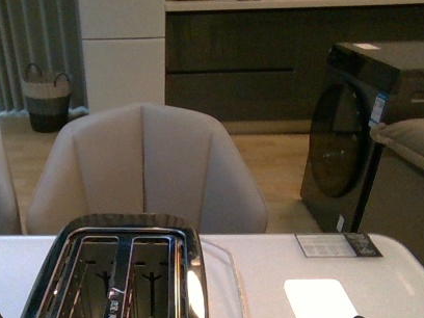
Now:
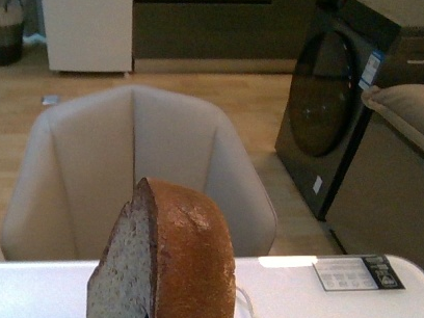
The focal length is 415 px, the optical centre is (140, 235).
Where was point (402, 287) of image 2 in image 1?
[380, 255]
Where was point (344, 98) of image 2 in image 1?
[356, 139]
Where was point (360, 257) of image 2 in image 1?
[342, 234]
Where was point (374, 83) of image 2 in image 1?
[381, 121]
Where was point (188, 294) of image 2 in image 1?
moved
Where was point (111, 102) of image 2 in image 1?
[123, 115]
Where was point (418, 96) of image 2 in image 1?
[421, 127]
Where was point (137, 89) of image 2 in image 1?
[146, 105]
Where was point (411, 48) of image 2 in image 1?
[412, 88]
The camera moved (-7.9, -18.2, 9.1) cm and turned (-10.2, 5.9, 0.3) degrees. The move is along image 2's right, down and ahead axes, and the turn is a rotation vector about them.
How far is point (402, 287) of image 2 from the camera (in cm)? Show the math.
In image 1: (380, 255)
Lens distortion: small
Corrected for the turn = (380, 255) rotated by (10.2, -5.9, -0.3) degrees = (327, 181)
Shift in y = 181 - 287 = -106 px
Pixels from centre = 181 - 235 = -54 px
Depth = (focal length × move down - pixels from centre × move ahead) / shift = (415 × (-18.2) - (-54) × 9.1) / (-106) = (-7553 - (-491.4)) / (-106) = -7061.6 / (-106) = 66.6 cm
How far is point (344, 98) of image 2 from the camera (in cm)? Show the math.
In image 1: (356, 139)
Lens distortion: small
Corrected for the turn = (356, 139) rotated by (10.2, -5.9, -0.3) degrees = (314, 63)
Shift in y = 63 - 98 = -35 px
Pixels from centre = 63 - 235 = -172 px
Depth = (focal length × move down - pixels from centre × move ahead) / shift = (415 × (-18.2) - (-172) × 9.1) / (-35) = (-7553 - (-1565.2)) / (-35) = -5987.8 / (-35) = 171.1 cm
